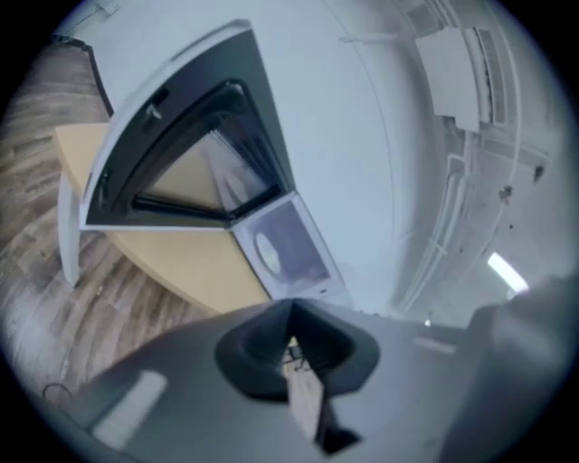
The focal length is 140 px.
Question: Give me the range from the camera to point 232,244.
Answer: 38.9 cm

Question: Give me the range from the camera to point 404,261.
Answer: 242.2 cm

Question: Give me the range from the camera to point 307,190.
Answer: 116.9 cm

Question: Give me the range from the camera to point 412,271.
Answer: 266.7 cm

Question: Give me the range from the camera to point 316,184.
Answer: 115.6 cm

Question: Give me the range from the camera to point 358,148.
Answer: 104.7 cm

